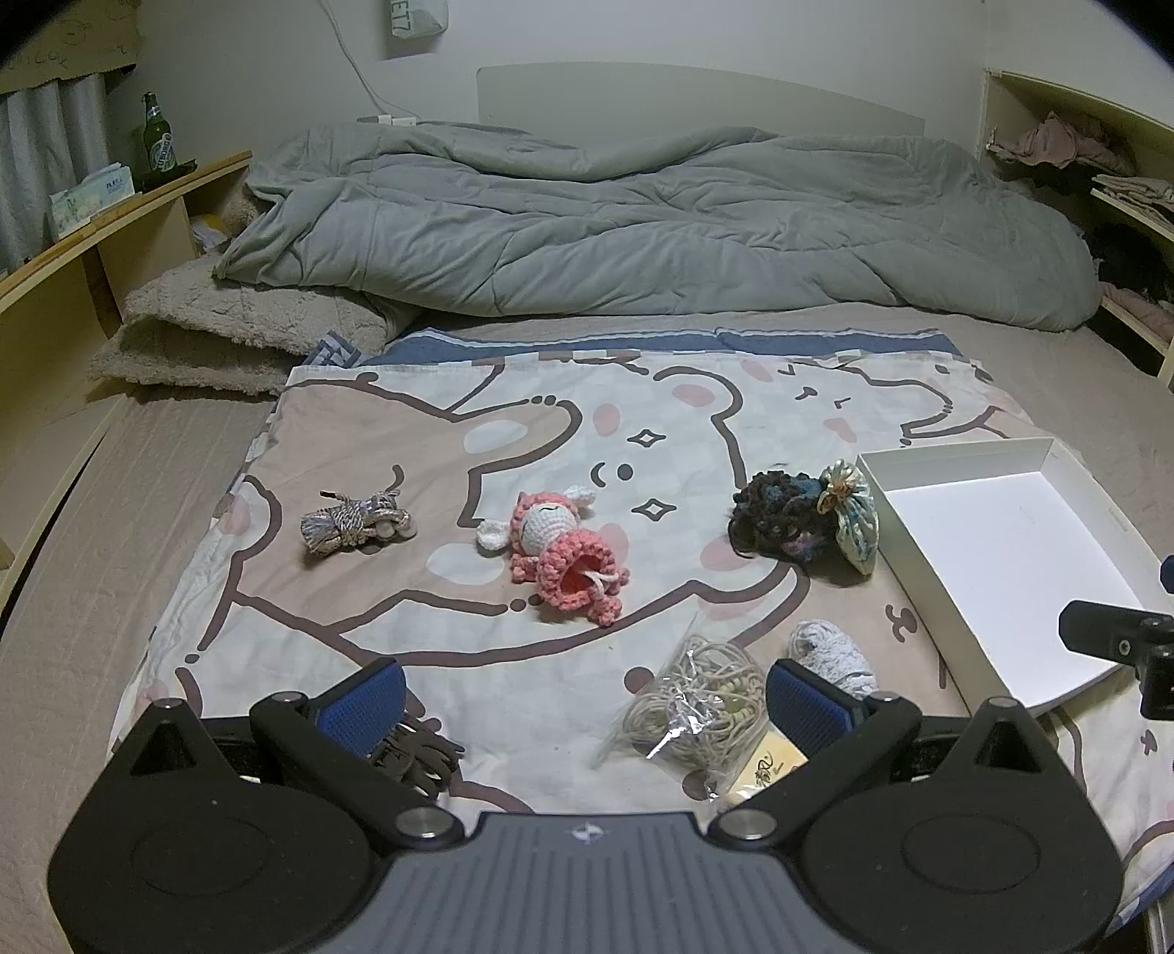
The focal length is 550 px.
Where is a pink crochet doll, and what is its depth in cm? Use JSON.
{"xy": [572, 568], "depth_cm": 38.3}
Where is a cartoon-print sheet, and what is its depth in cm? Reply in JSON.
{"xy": [527, 684], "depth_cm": 35.7}
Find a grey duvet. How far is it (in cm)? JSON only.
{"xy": [467, 220], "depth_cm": 72.1}
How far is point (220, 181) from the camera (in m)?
0.898
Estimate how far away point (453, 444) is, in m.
0.546
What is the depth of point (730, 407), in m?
0.573
